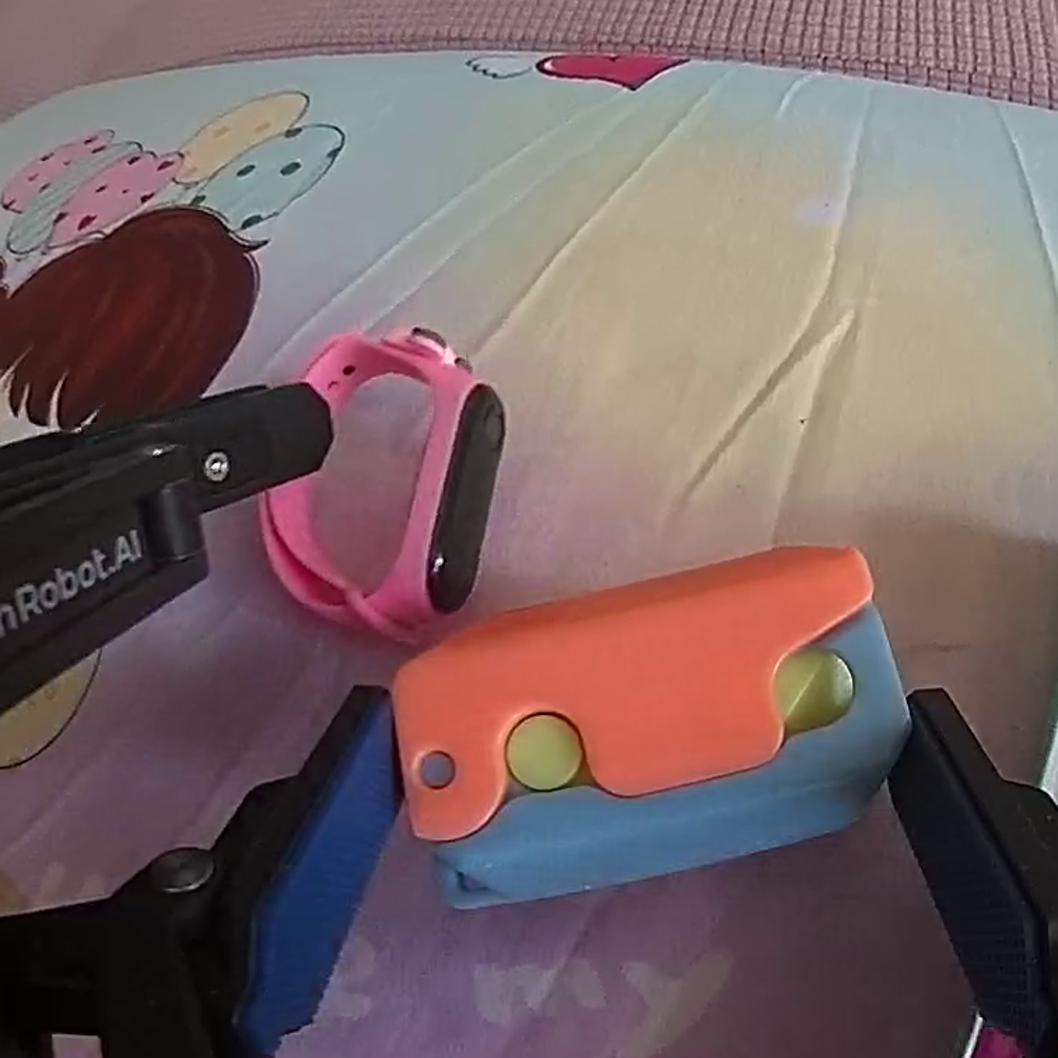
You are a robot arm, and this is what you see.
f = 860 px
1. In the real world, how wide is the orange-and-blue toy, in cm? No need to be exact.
Best guess: 4 centimetres.
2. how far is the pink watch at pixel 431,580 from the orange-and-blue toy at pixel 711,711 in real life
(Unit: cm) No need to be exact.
They're about 6 centimetres apart.
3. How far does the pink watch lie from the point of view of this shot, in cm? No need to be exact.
Around 15 centimetres.
